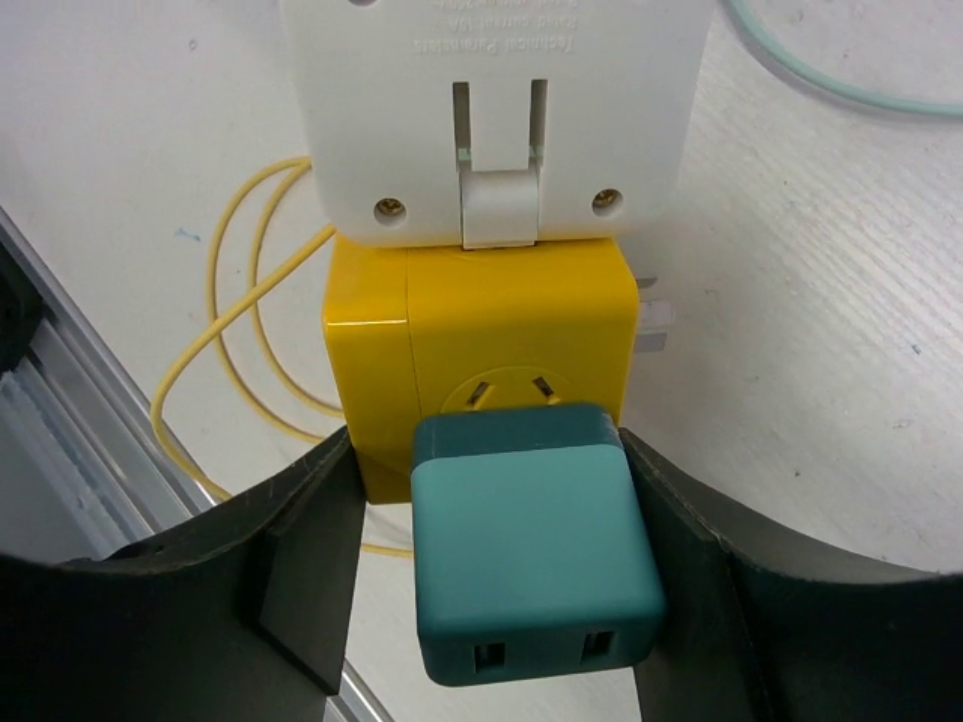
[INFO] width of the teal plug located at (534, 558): 3.9 cm
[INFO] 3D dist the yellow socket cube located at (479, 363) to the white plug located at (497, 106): 4.5 cm
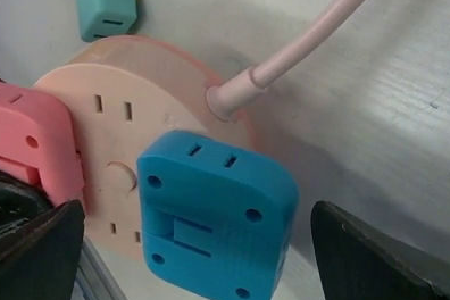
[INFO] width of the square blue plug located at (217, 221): 5.2 cm
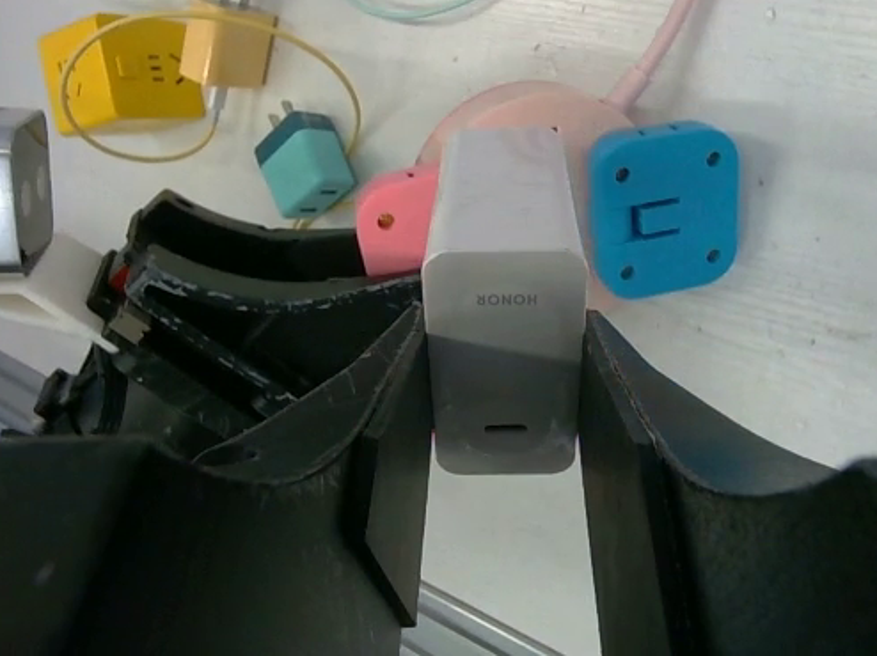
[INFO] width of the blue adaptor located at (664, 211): 5.9 cm
